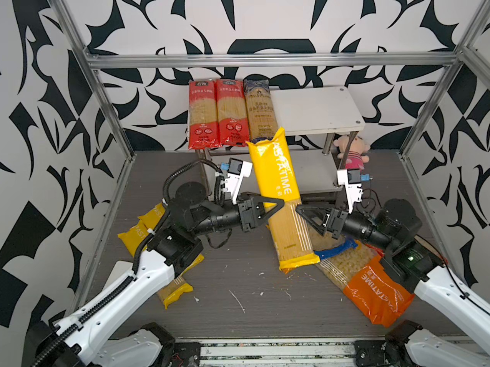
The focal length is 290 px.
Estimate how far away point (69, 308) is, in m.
0.878
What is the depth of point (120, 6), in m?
0.846
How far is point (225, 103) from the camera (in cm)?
83.9
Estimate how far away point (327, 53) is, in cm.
95.9
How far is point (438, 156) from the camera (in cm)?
108.2
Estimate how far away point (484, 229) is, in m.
0.857
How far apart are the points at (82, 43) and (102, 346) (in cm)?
87.2
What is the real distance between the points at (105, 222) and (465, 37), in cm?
136.4
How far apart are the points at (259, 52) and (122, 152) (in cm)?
71.7
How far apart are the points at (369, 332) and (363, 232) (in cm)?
38.9
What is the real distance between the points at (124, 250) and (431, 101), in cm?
120.5
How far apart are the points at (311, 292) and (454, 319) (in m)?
0.428
